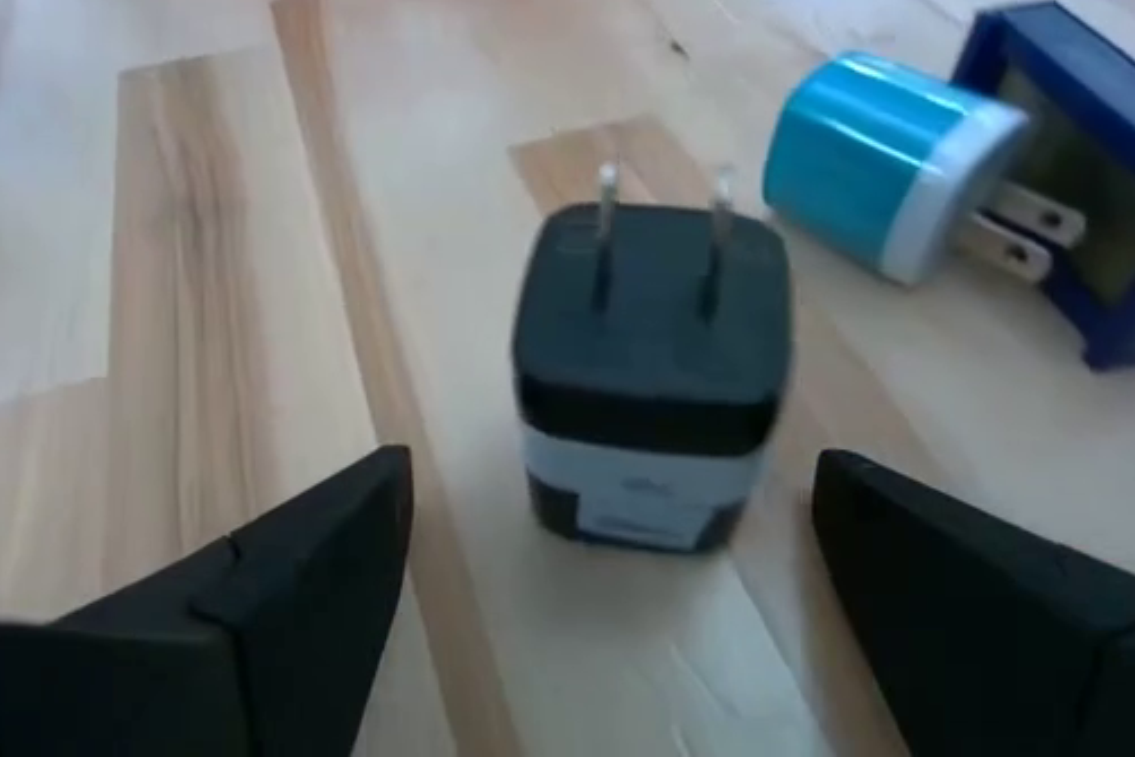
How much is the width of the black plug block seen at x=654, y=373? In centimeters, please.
2.9 centimeters
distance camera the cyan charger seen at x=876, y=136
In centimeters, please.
11.9 centimeters
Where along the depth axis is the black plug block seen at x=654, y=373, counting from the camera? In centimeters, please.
7.6 centimeters
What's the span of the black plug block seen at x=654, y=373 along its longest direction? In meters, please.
0.045 meters
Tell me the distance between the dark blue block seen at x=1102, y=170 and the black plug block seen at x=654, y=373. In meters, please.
0.090 meters
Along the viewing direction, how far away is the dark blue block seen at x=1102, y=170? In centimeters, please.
11.4 centimeters
